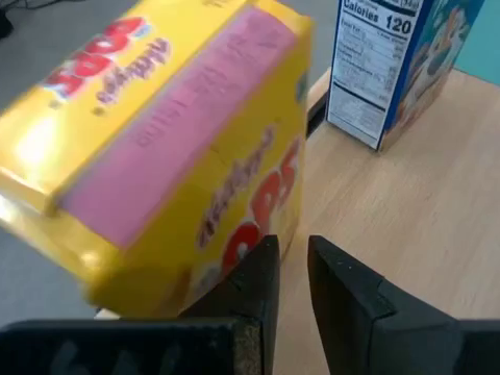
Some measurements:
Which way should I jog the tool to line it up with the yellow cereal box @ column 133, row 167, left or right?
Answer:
left
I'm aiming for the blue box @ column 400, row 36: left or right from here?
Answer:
right
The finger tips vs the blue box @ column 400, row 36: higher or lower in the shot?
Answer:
lower
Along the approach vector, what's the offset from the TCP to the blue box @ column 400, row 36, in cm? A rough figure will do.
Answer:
5 cm
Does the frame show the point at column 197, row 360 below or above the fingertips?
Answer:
below
